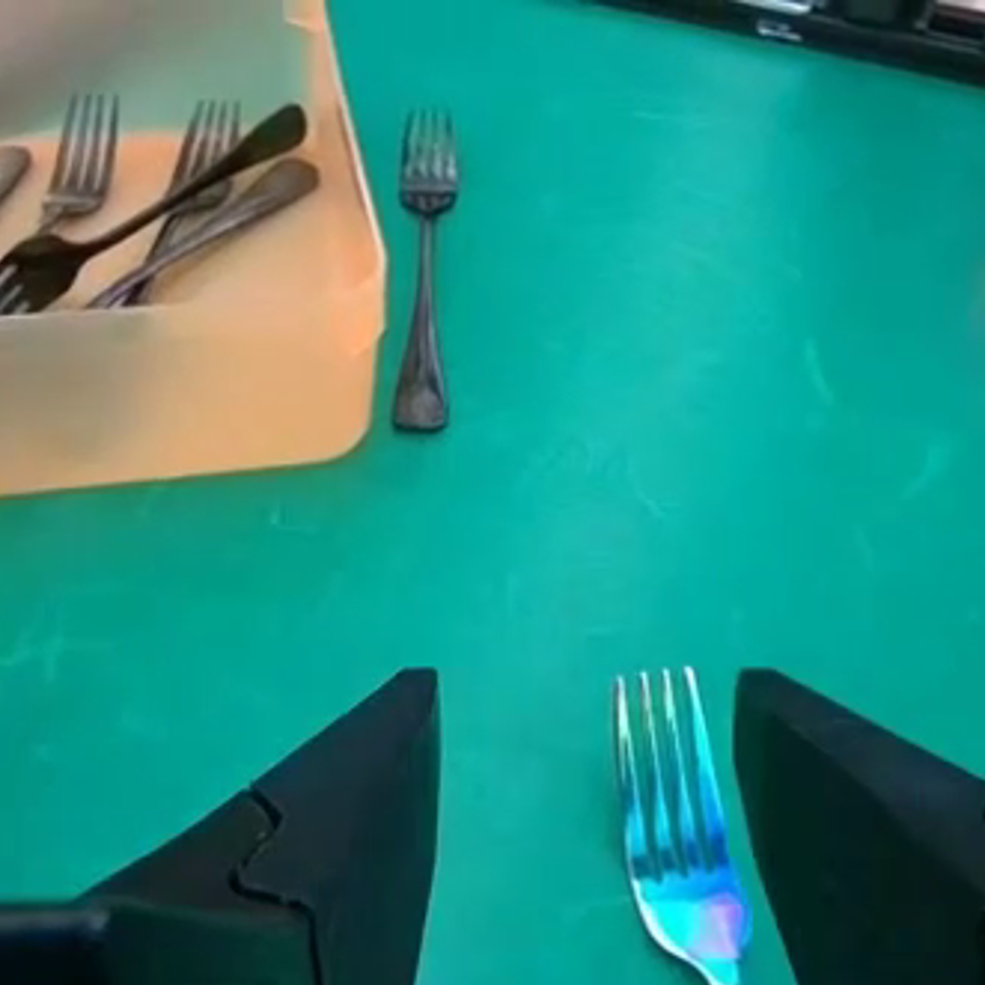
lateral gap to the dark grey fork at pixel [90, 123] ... Left 190 millimetres.
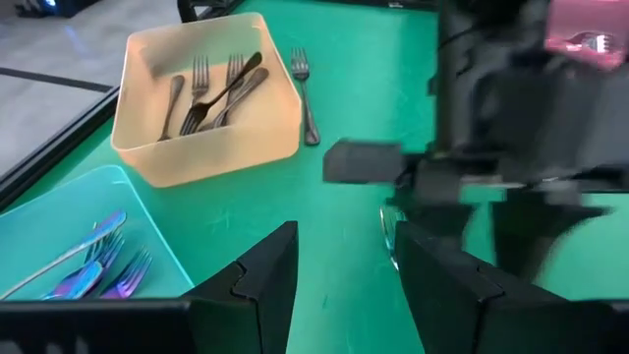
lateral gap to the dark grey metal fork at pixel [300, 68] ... Left 38 millimetres.
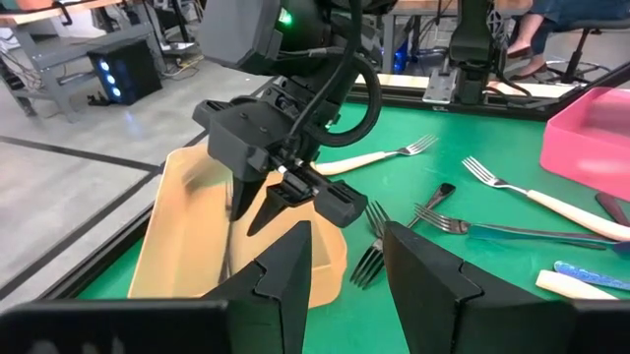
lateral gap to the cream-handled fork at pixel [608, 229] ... Right 306 millimetres.
